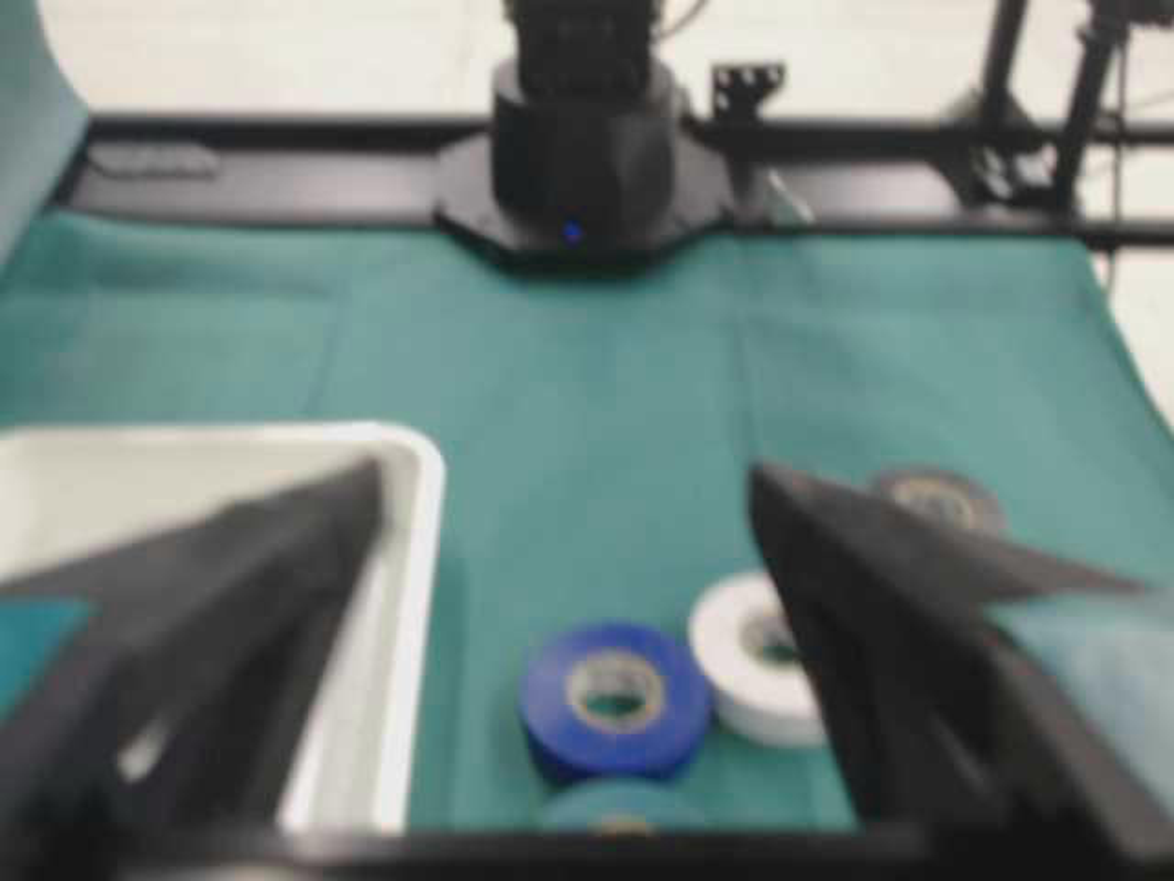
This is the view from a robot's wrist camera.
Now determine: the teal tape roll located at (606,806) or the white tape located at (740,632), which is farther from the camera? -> The white tape
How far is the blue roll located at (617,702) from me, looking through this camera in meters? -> ~0.486 m
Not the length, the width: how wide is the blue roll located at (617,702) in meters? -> ~0.075 m
